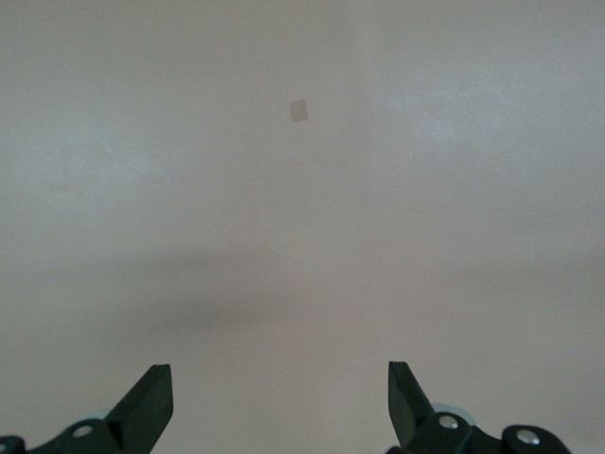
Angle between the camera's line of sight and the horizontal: 82°
